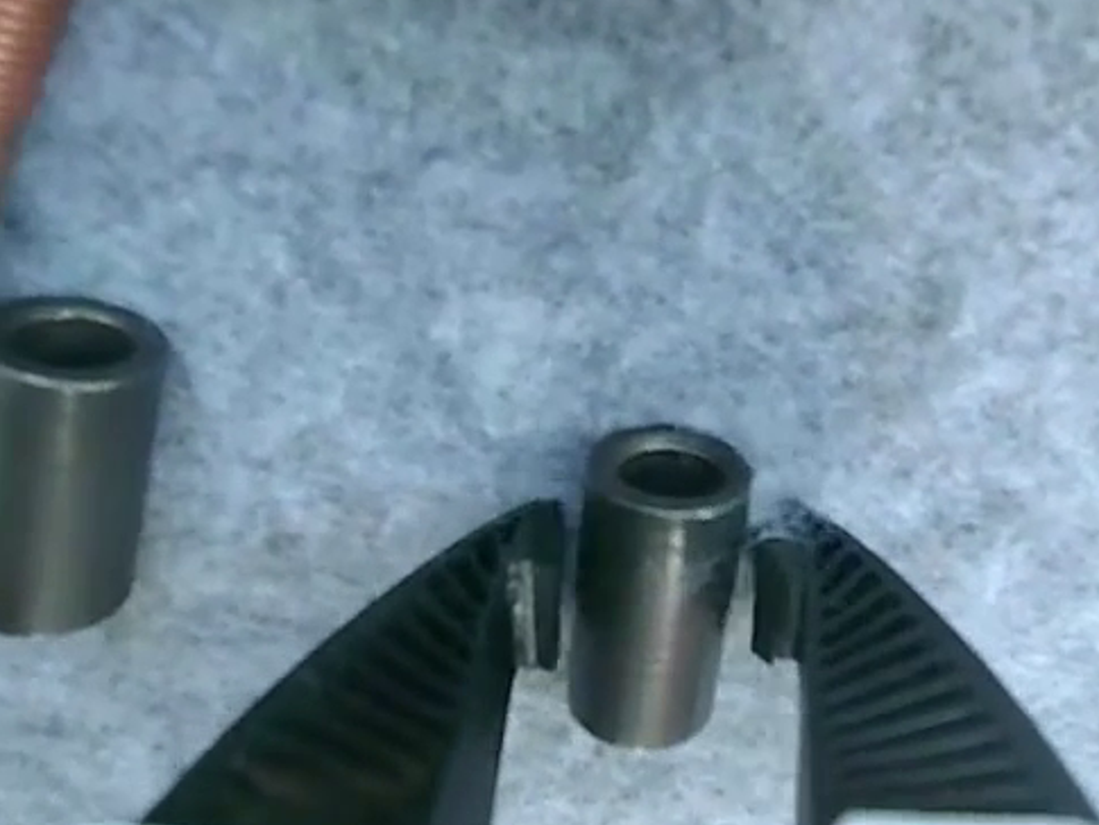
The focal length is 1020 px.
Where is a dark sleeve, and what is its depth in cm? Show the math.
Position in the image: (656, 599)
Opposite edges: (636, 745), (676, 426)
Size in pixels = sqrt((676 - 636)^2 + (745 - 426)^2) = 321 px
True size: about 3.5 cm
Depth = focal length * true size / size in pixels = 1020 * 3.5 / 321 = 11.1 cm
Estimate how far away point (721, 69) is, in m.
0.10
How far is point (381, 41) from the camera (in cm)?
9.9
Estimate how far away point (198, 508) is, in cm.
12.2
